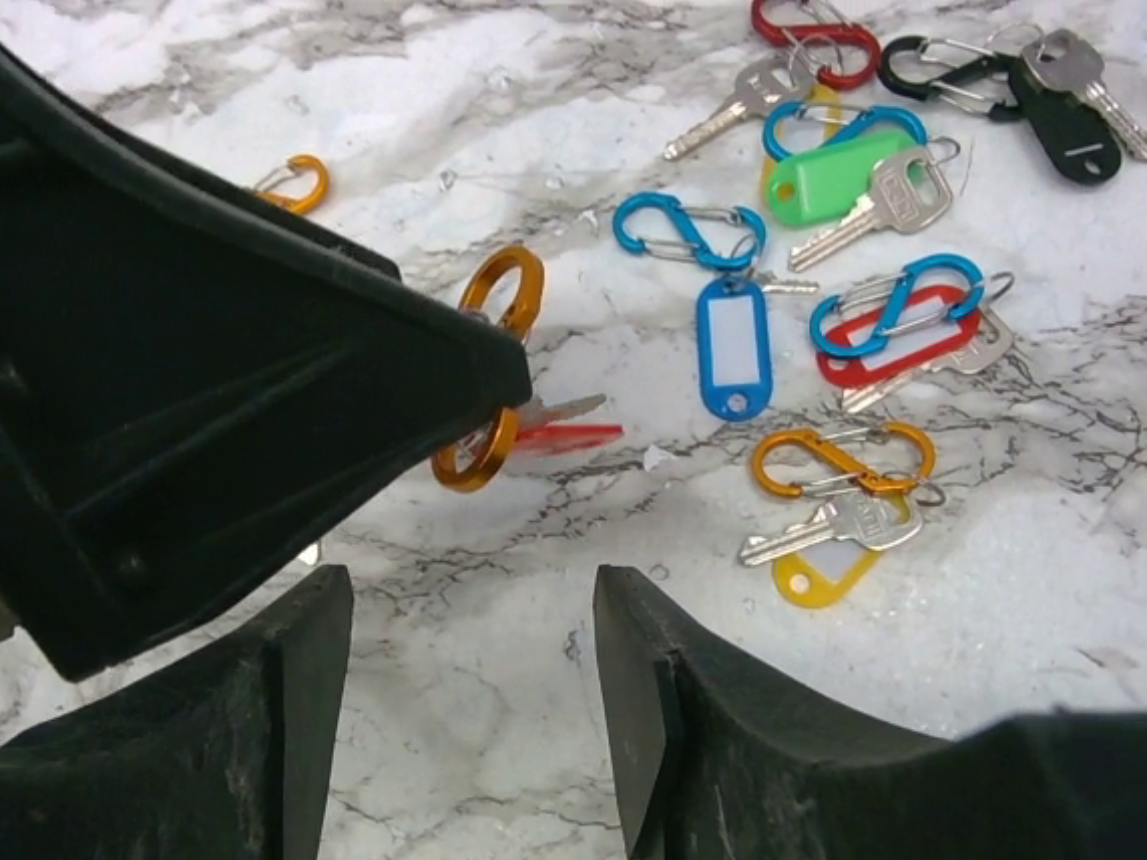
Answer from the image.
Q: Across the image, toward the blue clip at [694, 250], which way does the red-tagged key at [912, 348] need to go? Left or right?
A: Left
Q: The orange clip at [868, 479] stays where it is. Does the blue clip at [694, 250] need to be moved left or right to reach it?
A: Right
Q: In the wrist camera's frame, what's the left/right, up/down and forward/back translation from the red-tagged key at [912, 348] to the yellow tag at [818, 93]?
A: Left by 0.019 m; up by 0.091 m; forward by 0.025 m
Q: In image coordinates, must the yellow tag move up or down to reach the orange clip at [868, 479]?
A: Down
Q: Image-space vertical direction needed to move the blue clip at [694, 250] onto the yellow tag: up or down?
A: Up
